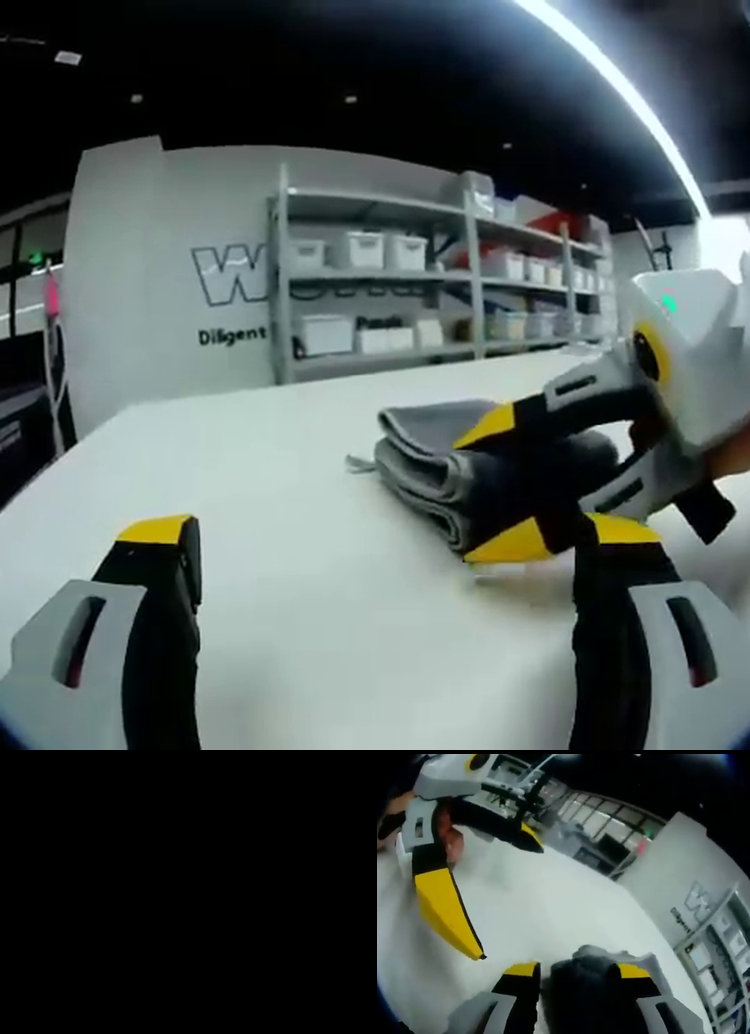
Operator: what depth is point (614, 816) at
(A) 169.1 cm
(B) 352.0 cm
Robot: B
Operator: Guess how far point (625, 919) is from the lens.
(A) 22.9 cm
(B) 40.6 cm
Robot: B
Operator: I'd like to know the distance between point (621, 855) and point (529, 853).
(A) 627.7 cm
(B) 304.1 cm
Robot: B
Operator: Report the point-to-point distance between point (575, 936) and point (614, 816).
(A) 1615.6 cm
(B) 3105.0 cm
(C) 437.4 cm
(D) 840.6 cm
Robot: C
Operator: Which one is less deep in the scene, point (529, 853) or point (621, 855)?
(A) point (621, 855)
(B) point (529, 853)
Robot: B
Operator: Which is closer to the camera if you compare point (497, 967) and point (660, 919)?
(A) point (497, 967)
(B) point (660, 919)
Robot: A
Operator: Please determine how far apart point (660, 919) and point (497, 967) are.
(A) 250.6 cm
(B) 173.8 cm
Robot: A
